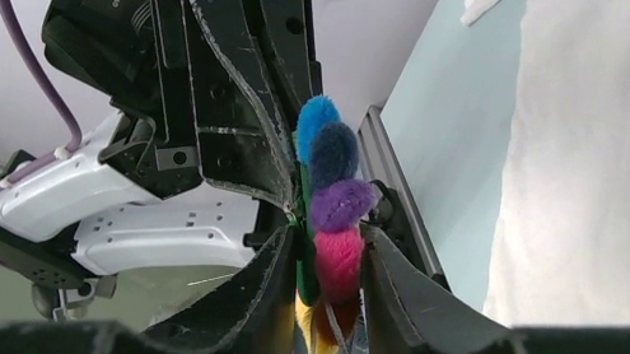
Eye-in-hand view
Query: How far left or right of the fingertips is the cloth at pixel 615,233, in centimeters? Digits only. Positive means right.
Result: 15.7
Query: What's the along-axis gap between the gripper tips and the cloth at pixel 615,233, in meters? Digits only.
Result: 0.069
